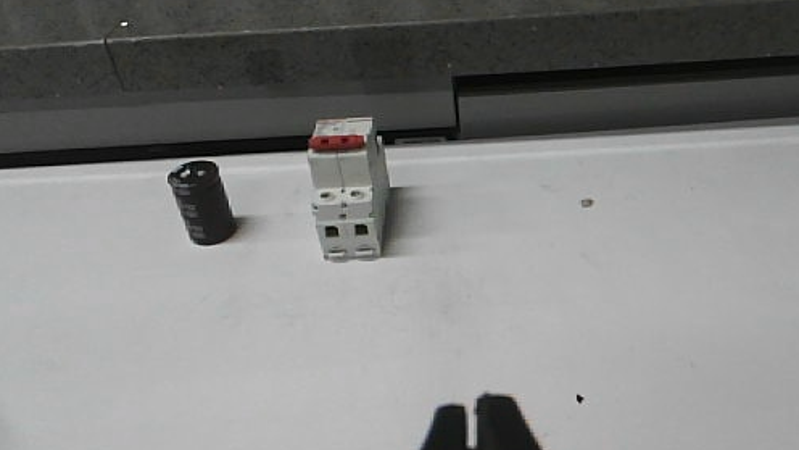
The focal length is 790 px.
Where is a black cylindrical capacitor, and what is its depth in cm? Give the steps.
Location: (195, 183)
Endpoints: (189, 164), (215, 242)
Span in pixels = √((215 - 189)² + (242 - 164)²) = 82 px
Real span ≈ 5.1 cm
Depth = focal length × real span / span in pixels = 790 × 5.1 / 82 = 49.1 cm
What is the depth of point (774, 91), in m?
0.573
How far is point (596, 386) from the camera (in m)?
0.388
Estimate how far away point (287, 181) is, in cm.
55.9
